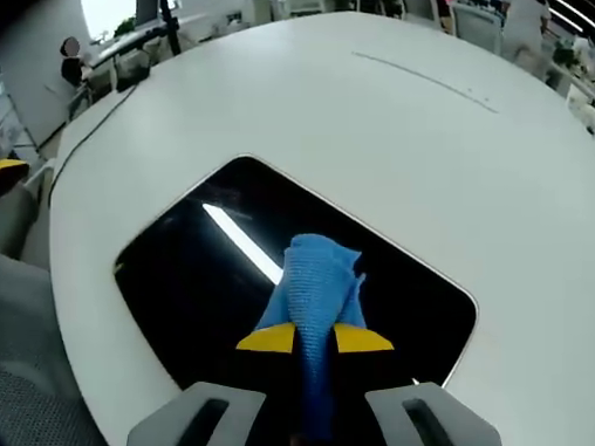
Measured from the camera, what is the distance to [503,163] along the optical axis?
19.3 centimetres

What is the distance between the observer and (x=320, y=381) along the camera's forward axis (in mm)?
86

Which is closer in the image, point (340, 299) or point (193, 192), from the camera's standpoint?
point (340, 299)

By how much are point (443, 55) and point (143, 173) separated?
0.631m

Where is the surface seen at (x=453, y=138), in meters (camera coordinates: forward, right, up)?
(0.216, 0.167, 0.090)

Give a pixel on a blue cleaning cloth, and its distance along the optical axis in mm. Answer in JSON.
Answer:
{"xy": [317, 274], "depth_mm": 110}

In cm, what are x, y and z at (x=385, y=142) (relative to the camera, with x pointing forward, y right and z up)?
(21.4, 8.3, 7.6)

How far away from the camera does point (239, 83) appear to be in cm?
31.7

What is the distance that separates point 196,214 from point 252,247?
56 millimetres

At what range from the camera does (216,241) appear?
0.533 feet

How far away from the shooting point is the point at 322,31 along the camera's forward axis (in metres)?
0.511

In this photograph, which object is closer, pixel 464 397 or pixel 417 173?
pixel 464 397

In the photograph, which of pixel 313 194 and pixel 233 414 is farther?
pixel 313 194

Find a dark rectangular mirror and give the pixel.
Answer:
(183,280)

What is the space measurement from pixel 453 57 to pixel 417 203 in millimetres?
520

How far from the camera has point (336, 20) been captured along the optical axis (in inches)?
24.69

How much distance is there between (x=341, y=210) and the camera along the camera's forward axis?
0.552 feet

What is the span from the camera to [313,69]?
1.075 feet

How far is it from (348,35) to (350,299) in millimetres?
620
